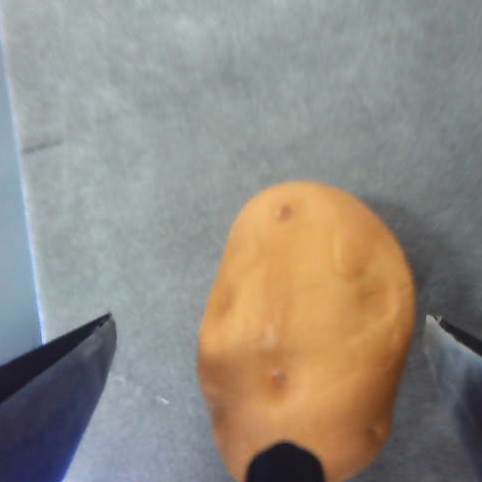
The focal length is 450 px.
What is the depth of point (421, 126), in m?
0.183
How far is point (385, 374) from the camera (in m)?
0.121
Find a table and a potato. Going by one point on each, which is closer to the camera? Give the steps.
Table: at (252, 99), depth: about 19.6 cm
Potato: at (305, 321), depth: about 11.7 cm
Compare the depths: 11.7 < 19.6
Closer: potato
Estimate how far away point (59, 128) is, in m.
0.207
